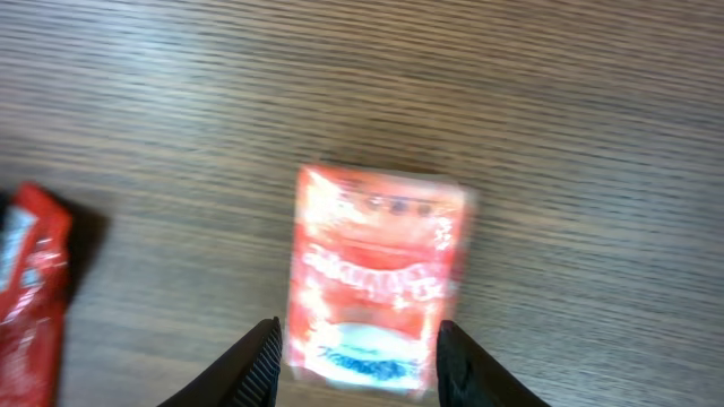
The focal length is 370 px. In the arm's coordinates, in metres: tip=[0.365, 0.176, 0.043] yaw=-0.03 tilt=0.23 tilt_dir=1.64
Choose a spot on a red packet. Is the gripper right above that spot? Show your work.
Red packet: pixel (373, 277)
Spot straight below the gripper: (359, 306)
Offset right in the image ≈ 0.004 m
Offset up in the image ≈ 0.010 m
Image right, in the arm's axes = (cos(yaw), sin(yaw)) = (cos(-0.03), sin(-0.03)) = (1.000, -0.030)
Image up, in the arm's axes = (-sin(yaw), cos(yaw)) = (0.030, 1.000)
Move = offset right × image right + offset up × image up = 0.004 × (1.000, -0.030) + 0.010 × (0.030, 1.000) = (0.004, 0.010) m
Target = tip + move = (0.365, 0.176) + (0.004, 0.010) = (0.369, 0.186) m
Distance to move = √(0.004² + 0.010²) = 0.011 m
Lined up (within 0.02 m)? 0.011 < 0.02, so yes
